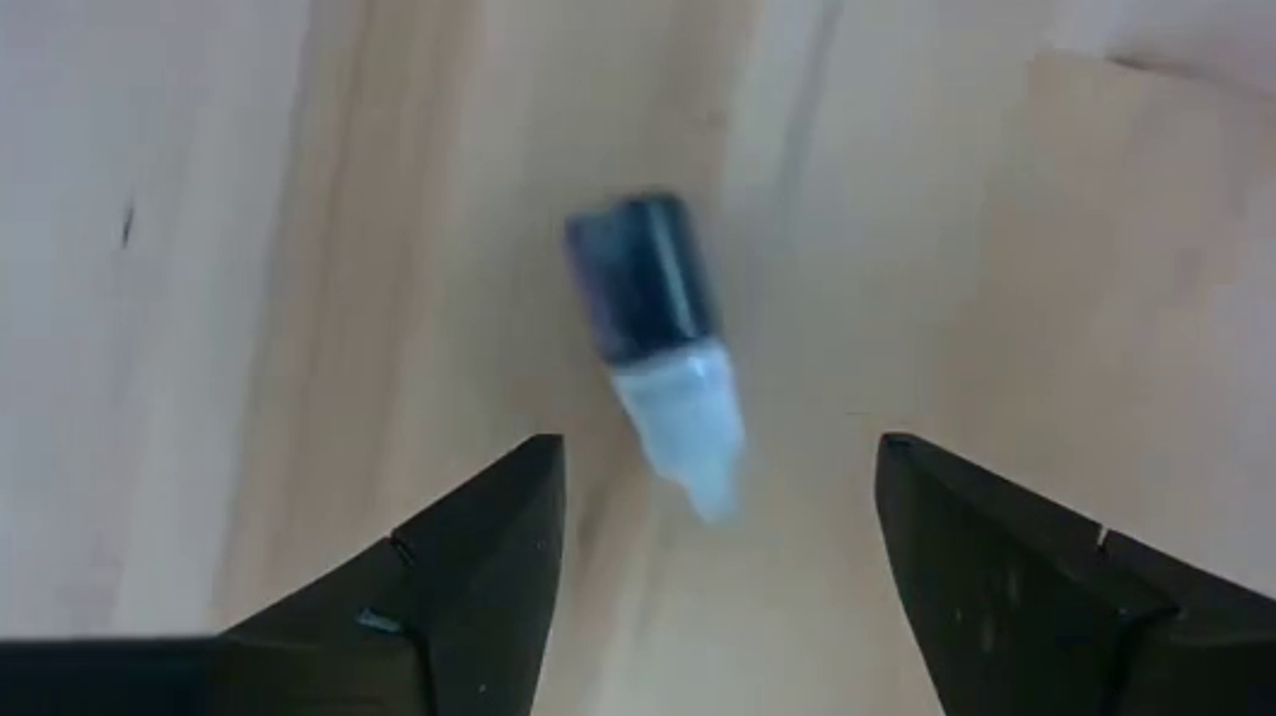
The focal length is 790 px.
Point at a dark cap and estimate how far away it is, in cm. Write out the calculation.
Pixel: (633, 251)
Endpoints: (617, 201), (666, 350)
Apparent span = sqrt((666 - 617)^2 + (350 - 201)^2) = 157 px
Real span: about 2.3 cm
Distance = focal length * real span / apparent span = 790 * 2.3 / 157 = 11.6 cm
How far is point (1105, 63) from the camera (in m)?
0.121
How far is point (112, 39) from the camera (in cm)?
13.3
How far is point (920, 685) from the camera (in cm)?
12.7
